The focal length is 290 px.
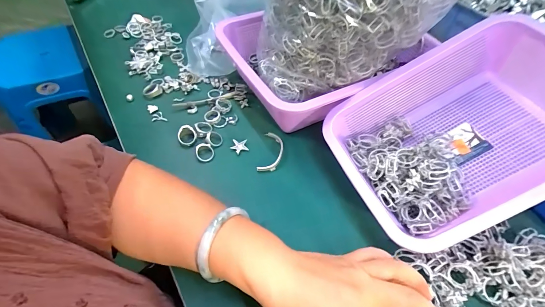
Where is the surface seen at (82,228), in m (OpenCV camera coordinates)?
(-0.148, 0.059, 0.224)

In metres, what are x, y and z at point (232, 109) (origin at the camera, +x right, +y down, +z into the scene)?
(-0.060, -0.067, 0.432)

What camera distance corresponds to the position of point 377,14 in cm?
29.3

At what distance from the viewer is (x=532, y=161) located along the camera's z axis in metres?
0.32

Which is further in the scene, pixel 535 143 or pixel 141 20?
pixel 141 20

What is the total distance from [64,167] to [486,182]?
0.42 m

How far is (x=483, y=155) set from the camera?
13.42 inches

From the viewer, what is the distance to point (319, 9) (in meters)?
0.30

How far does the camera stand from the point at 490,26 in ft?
1.11

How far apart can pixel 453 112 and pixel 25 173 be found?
453 mm

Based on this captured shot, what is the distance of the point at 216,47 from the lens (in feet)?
1.68

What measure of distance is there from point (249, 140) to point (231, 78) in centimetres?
13.6

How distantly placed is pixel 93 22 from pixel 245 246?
56.3cm

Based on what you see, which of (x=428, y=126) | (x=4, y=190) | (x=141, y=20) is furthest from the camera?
(x=141, y=20)

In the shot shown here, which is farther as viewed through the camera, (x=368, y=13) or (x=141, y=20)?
(x=141, y=20)

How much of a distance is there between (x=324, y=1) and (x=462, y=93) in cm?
23.4

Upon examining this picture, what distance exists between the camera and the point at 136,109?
42.3cm

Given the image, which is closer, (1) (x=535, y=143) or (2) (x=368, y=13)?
(2) (x=368, y=13)

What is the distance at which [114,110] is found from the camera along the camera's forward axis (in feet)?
1.40

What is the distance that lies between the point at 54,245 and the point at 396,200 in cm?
30.0

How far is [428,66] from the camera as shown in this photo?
35.0cm

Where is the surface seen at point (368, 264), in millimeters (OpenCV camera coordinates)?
(79, 91, 236)

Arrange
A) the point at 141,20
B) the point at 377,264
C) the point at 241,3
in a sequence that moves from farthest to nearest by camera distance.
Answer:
1. the point at 241,3
2. the point at 141,20
3. the point at 377,264
